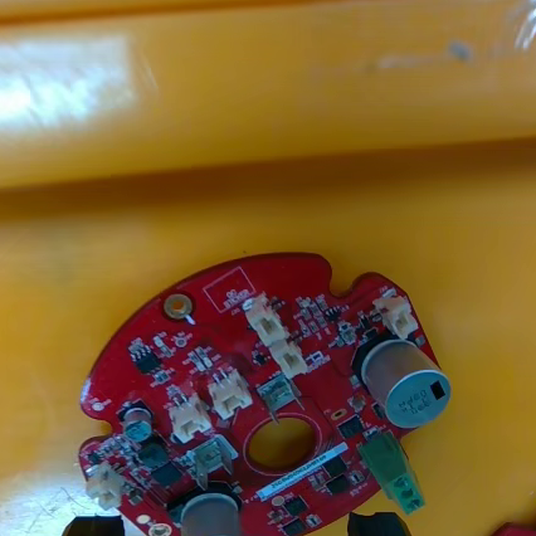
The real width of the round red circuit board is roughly 9 centimeters.
